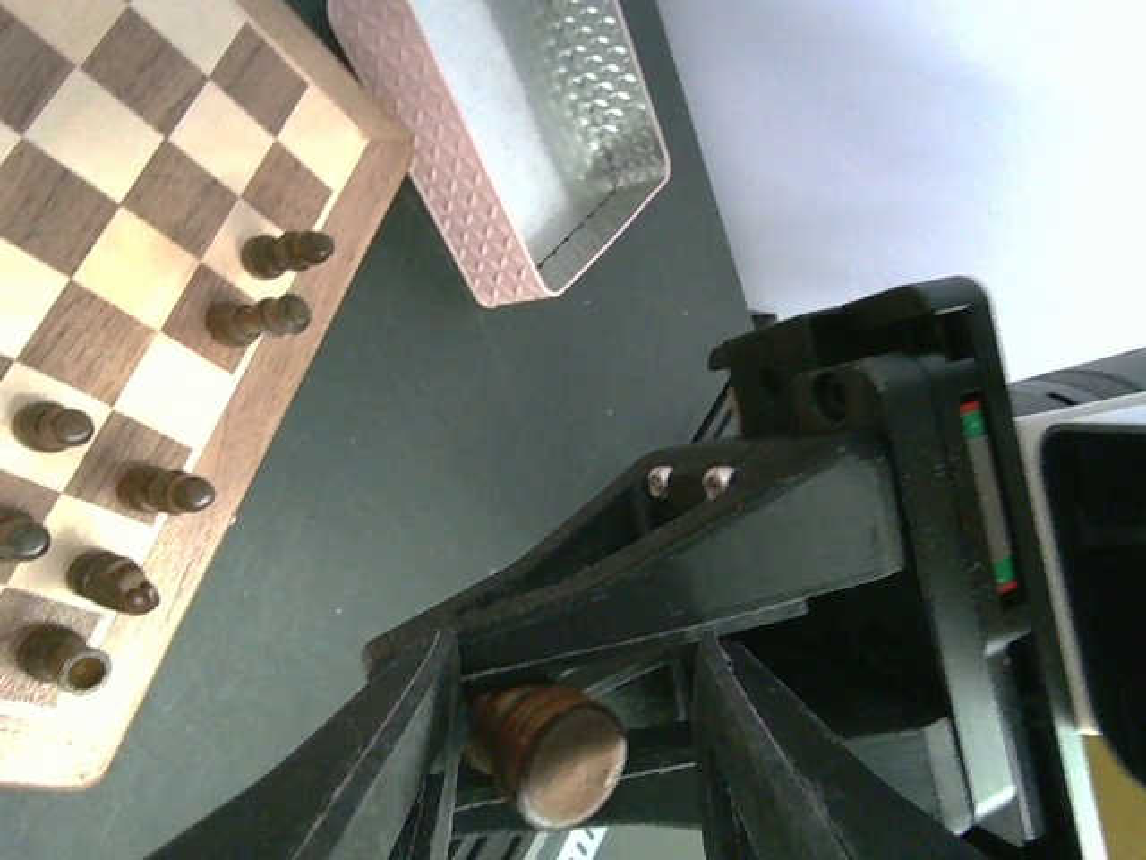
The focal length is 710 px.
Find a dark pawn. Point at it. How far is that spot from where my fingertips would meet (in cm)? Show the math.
Where the fingertips would meet: pixel (580, 676), depth ~ 9.6 cm
Dark pawn: pixel (104, 577), depth ~ 20.6 cm
Ahead = object depth - fingertip depth = 20.6 - 9.6 = 11.0 cm
Right of the fingertips ~ -14.0 cm
Down from the fingertips ~ 0.9 cm
Straight-line distance = sqrt(ahead**2 + right**2 + down**2) = sqrt(11.0**2 + (-14.0)**2 + 0.9**2) = 17.8 cm
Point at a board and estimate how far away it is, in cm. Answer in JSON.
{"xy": [172, 133], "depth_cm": 24.5}
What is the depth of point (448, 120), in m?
0.326
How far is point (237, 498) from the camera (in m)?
0.266
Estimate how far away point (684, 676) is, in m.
0.140
